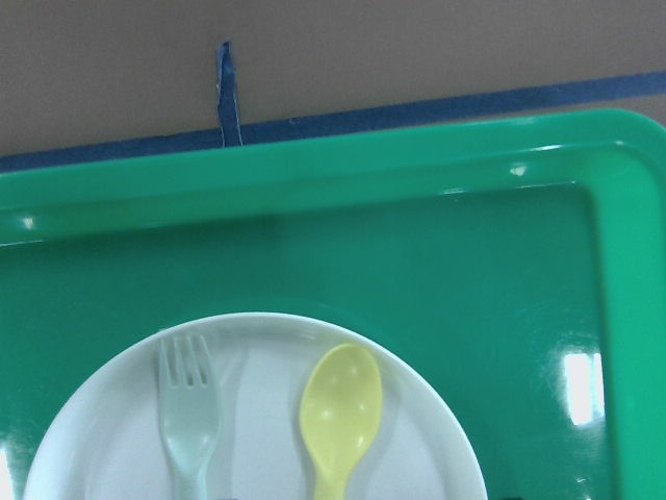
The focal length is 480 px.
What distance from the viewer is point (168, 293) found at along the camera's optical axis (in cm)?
20.9

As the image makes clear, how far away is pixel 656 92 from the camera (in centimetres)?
21.6

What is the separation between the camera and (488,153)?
183 mm

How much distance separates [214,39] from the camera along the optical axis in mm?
207

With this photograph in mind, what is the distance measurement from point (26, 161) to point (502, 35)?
8.32 inches

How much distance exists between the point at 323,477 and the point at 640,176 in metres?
0.18

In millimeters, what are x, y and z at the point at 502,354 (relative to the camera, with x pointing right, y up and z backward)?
(75, -45, -215)

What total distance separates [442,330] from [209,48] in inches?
6.24

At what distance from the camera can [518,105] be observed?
212mm

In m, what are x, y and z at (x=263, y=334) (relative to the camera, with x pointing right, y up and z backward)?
(-0.029, -0.034, -0.202)

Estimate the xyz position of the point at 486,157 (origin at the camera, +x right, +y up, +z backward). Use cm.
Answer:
(5.8, 3.6, -18.4)

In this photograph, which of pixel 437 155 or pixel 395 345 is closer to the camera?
pixel 437 155

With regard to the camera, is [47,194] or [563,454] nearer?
[47,194]

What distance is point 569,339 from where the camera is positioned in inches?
8.51

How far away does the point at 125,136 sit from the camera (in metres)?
0.21

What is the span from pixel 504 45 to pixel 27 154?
21.0 cm

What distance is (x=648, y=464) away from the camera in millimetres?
216

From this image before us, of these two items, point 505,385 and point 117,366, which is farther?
point 505,385

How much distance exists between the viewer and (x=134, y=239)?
0.679 feet

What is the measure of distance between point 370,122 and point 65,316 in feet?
0.51

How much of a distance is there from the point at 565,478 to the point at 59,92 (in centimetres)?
28.1
